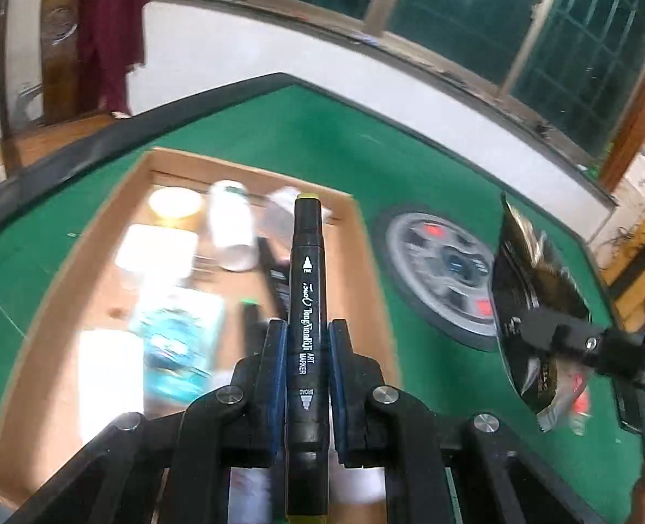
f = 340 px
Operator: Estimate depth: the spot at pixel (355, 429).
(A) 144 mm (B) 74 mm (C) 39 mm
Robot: B
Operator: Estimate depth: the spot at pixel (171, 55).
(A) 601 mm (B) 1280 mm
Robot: B
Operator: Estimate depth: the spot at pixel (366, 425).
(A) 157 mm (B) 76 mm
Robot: B
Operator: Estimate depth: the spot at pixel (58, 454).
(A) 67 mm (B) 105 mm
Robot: B
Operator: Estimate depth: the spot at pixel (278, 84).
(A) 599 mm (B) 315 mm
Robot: A
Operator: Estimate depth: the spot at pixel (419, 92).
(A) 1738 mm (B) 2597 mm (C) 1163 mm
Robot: C
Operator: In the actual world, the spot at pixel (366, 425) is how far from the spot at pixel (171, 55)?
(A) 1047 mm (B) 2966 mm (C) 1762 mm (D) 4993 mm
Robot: C
